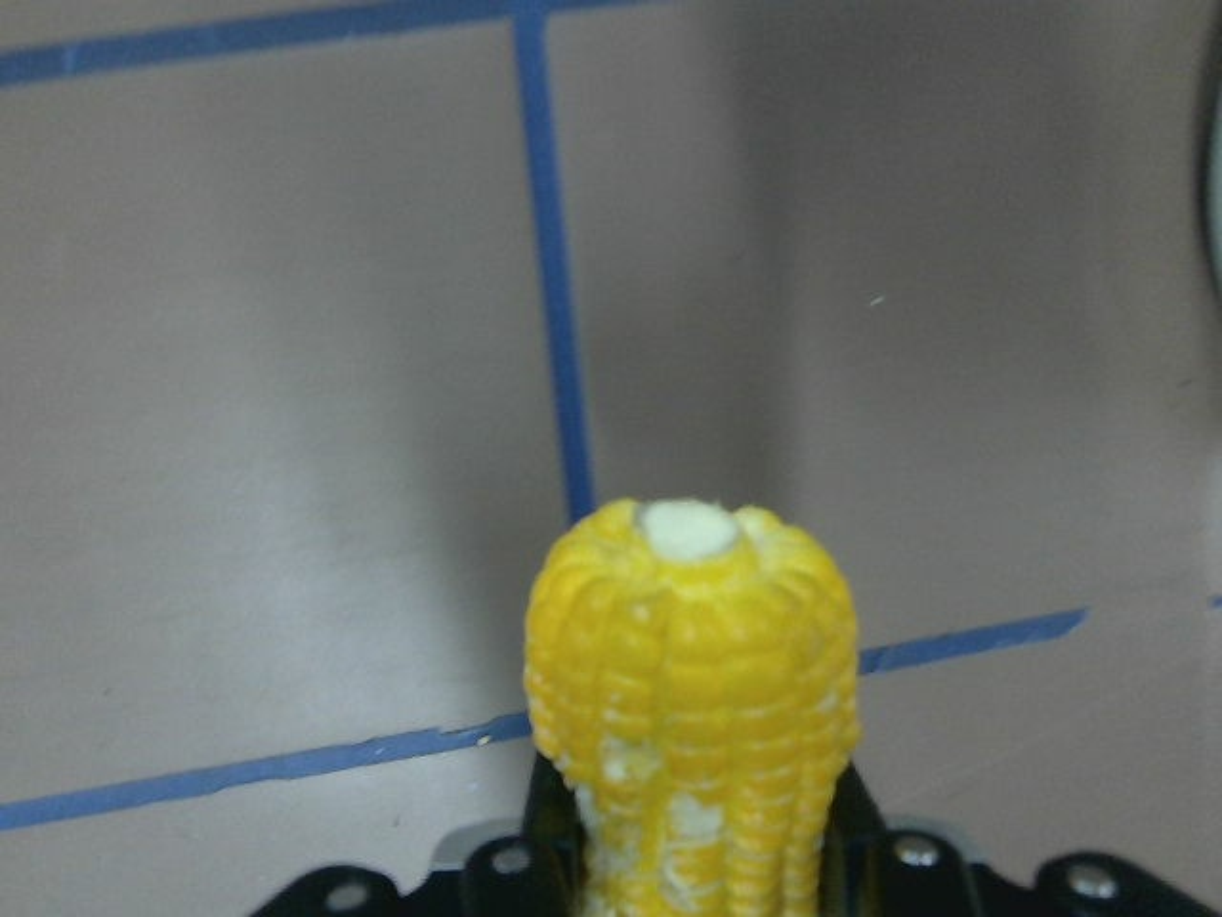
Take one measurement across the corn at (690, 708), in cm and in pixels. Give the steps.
Actual size ≈ 4.4 cm
Opposite edges: (529, 708), (854, 708)
Size in pixels = 854 - 529 = 325 px
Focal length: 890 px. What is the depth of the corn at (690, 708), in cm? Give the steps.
Distance from the camera = focal length * actual size / size in pixels = 890 * 4.4 / 325 = 12.0 cm
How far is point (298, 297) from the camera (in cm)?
30.1
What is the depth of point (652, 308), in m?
0.313
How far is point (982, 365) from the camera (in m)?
0.328
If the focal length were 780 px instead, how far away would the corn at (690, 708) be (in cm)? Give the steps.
Distance from the camera = focal length * actual size / size in pixels = 780 * 4.4 / 325 = 10.6 cm
